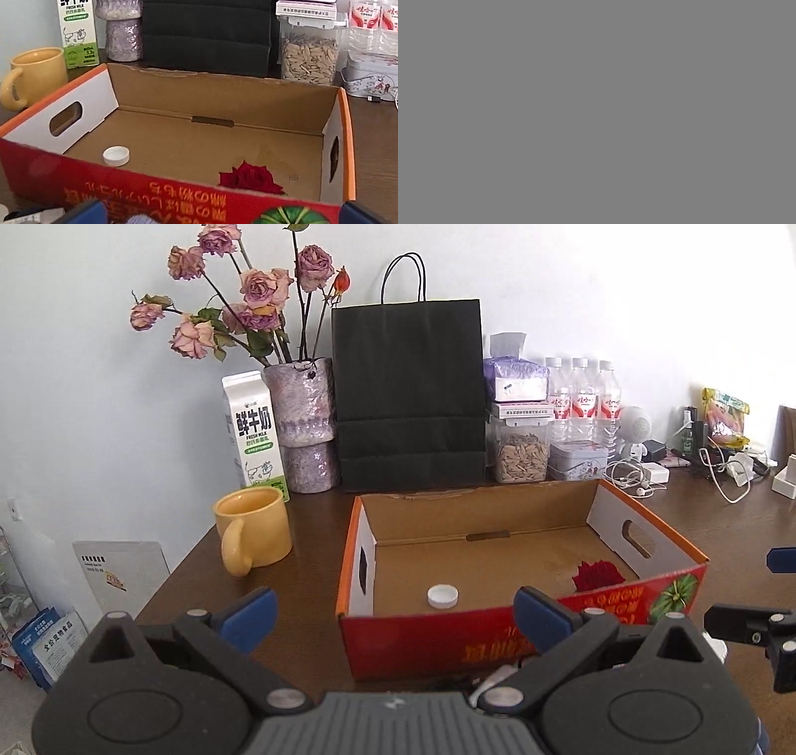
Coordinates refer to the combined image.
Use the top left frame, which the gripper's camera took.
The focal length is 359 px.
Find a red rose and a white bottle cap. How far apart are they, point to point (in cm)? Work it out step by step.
Red rose: at (249, 178), depth ≈ 31.4 cm
White bottle cap: at (116, 155), depth ≈ 39.1 cm
Offset in the image plane ≈ 14.5 cm
Depth offset = 39.1 − 31.4 = 7.7 cm
Distance = √(offset in the image plane² + depth offset²) = √(14.5² + 7.7²) = 16.4 cm
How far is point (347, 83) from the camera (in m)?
0.578
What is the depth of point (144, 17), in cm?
67.3
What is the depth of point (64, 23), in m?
0.651
